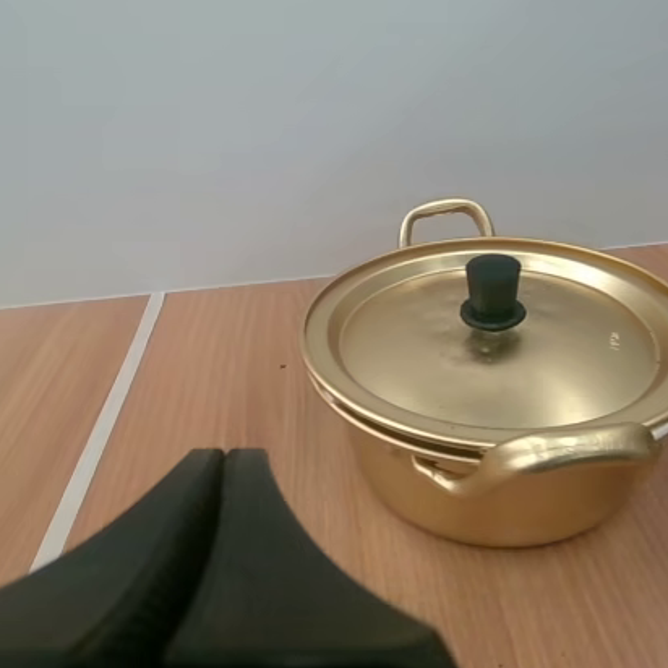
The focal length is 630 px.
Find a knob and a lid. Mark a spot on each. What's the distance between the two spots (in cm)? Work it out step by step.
Knob: at (492, 292), depth ≈ 26.4 cm
Lid: at (574, 336), depth ≈ 26.4 cm
Difference in the image plane ≈ 3.9 cm
Depth difference = 26.4 - 26.4 = 0.0 cm
Distance = √(difference in the image plane² + depth difference²) = √(3.9² + 0.0²) = 3.9 cm
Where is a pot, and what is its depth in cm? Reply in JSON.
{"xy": [495, 508], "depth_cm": 23.7}
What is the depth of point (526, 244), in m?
0.34
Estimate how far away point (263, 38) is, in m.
0.41
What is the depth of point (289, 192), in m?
0.47
